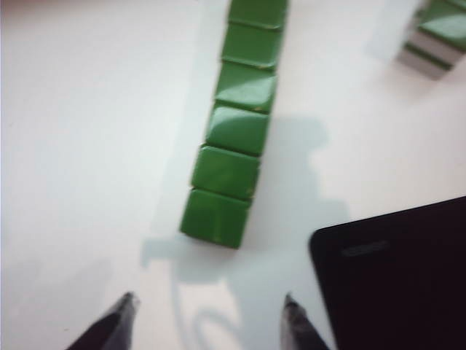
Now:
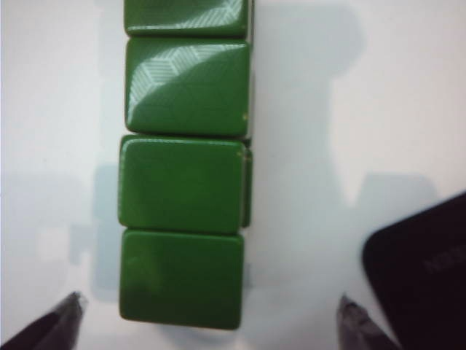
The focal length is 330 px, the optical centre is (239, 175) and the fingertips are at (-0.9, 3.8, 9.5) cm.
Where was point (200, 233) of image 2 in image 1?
[228, 197]
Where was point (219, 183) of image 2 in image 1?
[243, 174]
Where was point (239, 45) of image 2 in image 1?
[264, 116]
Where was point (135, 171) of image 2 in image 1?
[205, 161]
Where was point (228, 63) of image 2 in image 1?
[258, 122]
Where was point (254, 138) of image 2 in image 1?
[263, 166]
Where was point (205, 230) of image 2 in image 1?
[231, 195]
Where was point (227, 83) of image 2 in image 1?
[256, 131]
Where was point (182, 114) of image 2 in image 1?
[232, 140]
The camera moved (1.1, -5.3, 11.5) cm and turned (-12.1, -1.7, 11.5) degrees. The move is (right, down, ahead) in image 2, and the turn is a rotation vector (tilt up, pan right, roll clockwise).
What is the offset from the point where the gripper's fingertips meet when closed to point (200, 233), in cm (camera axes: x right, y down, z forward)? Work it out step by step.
Match in image 1: (228, 197)
Lens distortion: small
With the camera's turn undone = (228, 197) rotated by (12.1, 1.7, -11.5) degrees = (235, 128)
Parallax in y = 128 - 233 = -105 px
Pixels from centre = 128 - 175 = -47 px
Depth = (focal length * move down - pixels from centre * move ahead) / parallax = (330 * (-5.3) - (-47) * 11.5) / (-105) = (-1749 - (-540.5)) / (-105) = -1208.5 / (-105) = 11.5 cm
Right of the camera = (x - centre x) * depth / focal length = (200 - 239) * 11.5 / 330 = -1.4 cm
Down from the camera = (y - centre y) * depth / focal length = (233 - 175) * 11.5 / 330 = 2.0 cm
From the fingertips = (right, down, depth) - fingertips = (-1.4, 2.0, 11.5) - (-0.9, 3.8, 9.5) = (-0.5, -1.8, 2.0) cm
Is that point where the fingertips would close? no
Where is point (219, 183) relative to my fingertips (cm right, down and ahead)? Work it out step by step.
Match in image 1: (243, 174)
Lens distortion: small
With the camera's turn undone = (243, 174) rotated by (12.1, 1.7, -11.5) degrees = (246, 102)
Parallax in y = 102 - 183 = -81 px
Pixels from centre = 102 - 175 = -73 px
Depth = (focal length * move down - pixels from centre * move ahead) / parallax = (330 * (-5.3) - (-73) * 11.5) / (-81) = (-1749 - (-839.5)) / (-81) = -909.5 / (-81) = 11.2 cm
Right of the camera = (x - centre x) * depth / focal length = (219 - 239) * 11.2 / 330 = -0.7 cm
Down from the camera = (y - centre y) * depth / focal length = (183 - 175) * 11.2 / 330 = 0.3 cm
From the fingertips = (right, down, depth) - fingertips = (-0.7, 0.3, 11.2) - (-0.9, 3.8, 9.5) = (0.2, -3.5, 1.7) cm
Is that point where the fingertips would close? no
